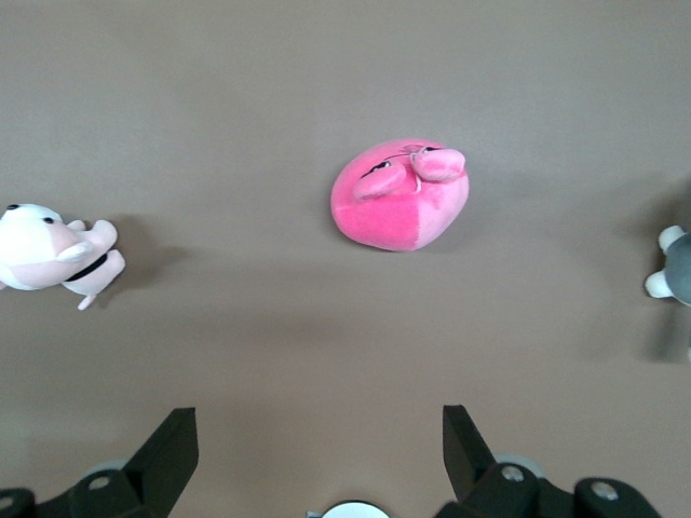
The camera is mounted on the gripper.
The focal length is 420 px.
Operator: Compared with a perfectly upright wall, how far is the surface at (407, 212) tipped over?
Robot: 57 degrees
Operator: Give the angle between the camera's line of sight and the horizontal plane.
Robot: 81 degrees
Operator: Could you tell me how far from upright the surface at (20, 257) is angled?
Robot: 66 degrees
